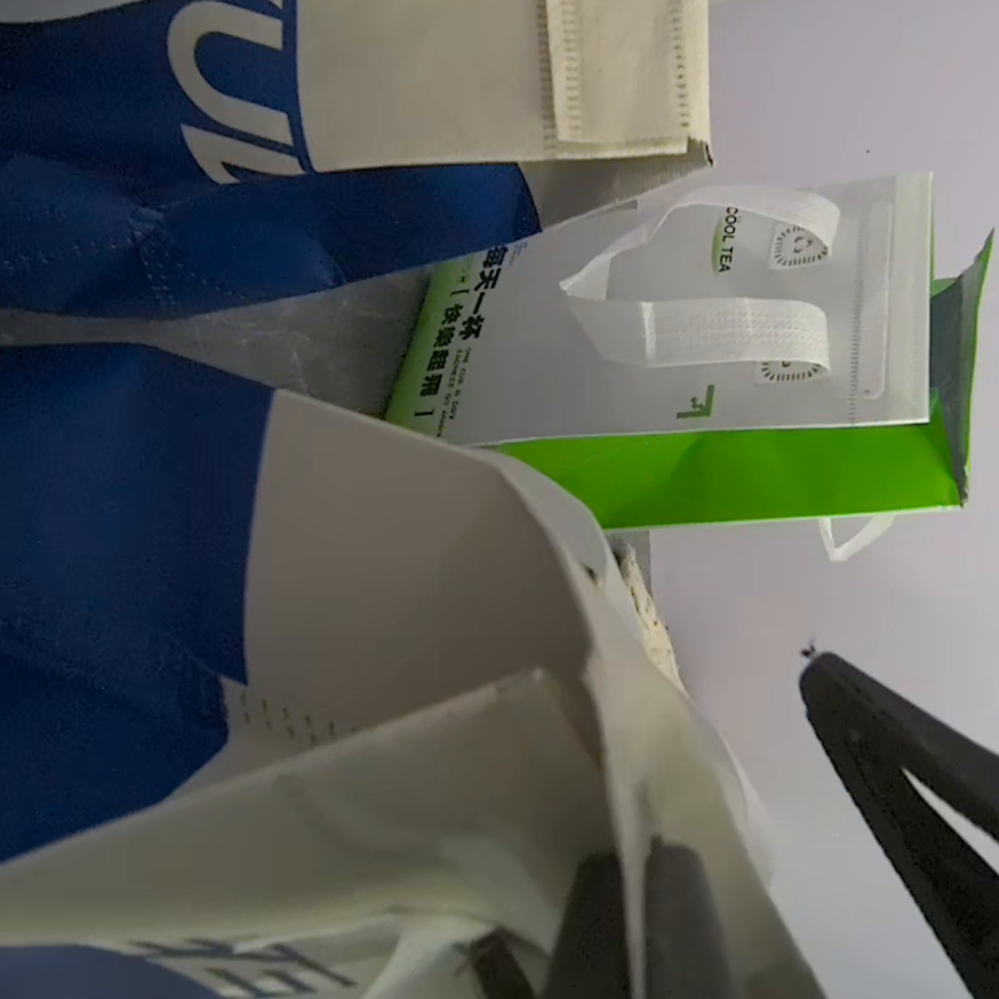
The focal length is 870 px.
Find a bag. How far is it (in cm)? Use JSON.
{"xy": [711, 351], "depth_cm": 34.0}
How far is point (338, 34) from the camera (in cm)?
19.1
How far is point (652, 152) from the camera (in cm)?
18.4
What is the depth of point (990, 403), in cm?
68.7
